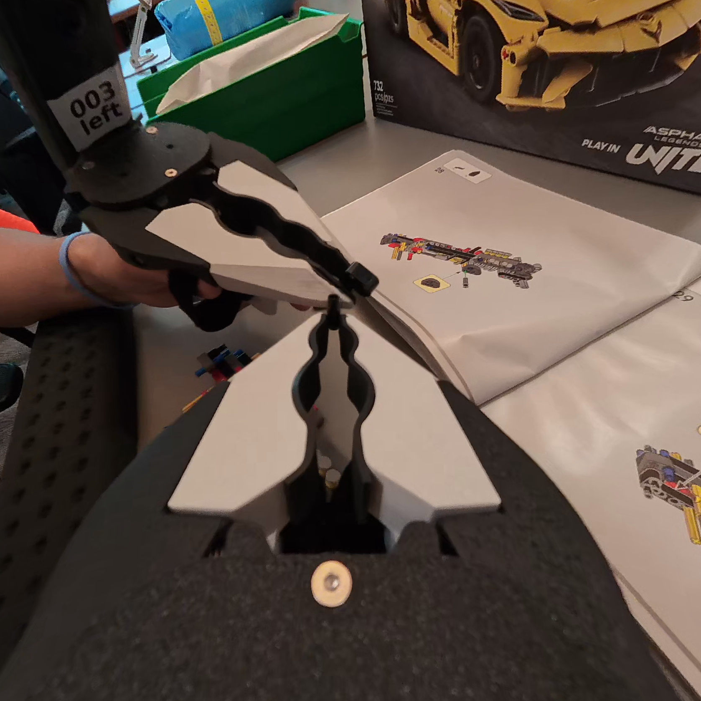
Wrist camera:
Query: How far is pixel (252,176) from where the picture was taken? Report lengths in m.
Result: 0.174 meters.
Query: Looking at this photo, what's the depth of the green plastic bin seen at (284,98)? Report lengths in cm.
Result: 41.1 centimeters.
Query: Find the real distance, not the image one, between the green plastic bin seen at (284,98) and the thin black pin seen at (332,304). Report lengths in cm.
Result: 40.0 centimeters.
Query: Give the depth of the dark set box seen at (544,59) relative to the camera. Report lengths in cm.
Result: 29.1 centimeters.
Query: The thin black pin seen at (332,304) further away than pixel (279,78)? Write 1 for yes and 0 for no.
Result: 0
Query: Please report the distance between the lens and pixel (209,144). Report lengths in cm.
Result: 17.9 centimeters.
